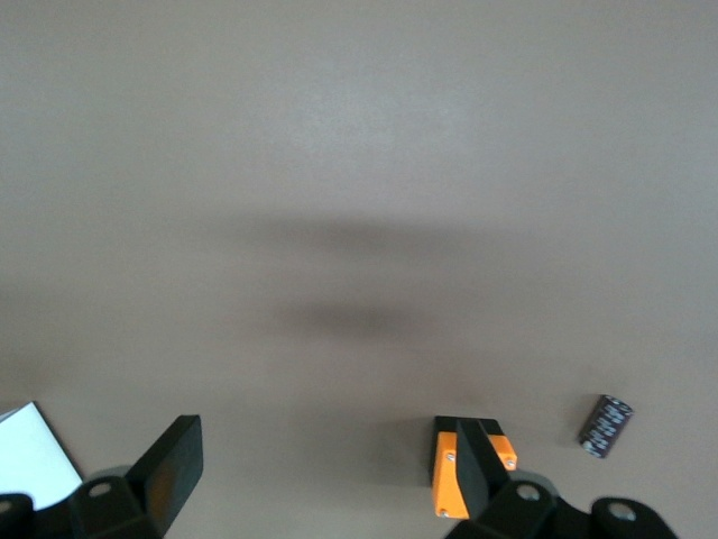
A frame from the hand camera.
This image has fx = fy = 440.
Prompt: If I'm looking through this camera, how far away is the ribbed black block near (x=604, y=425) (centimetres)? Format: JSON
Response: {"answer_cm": 45.8}

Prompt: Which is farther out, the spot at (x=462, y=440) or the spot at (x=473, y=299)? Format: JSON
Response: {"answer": "spot at (x=473, y=299)"}

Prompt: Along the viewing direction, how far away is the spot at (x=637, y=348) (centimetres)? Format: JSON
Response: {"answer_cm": 46.0}

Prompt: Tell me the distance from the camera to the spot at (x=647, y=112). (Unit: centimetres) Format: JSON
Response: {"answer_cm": 40.7}

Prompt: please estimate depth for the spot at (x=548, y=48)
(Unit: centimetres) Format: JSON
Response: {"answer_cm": 39.6}

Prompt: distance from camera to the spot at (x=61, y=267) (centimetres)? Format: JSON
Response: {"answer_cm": 45.2}

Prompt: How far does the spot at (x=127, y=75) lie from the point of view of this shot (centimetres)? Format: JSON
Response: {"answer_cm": 40.7}

